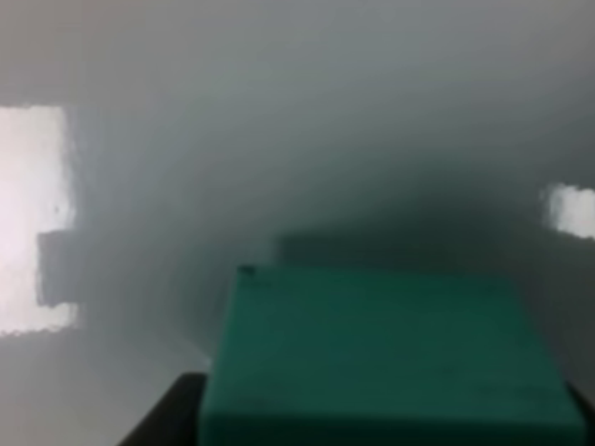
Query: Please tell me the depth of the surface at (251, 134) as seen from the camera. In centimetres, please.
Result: about 13.8 centimeters
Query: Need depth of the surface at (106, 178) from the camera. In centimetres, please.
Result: about 14.0 centimeters
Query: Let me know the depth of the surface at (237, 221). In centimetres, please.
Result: about 14.2 centimeters
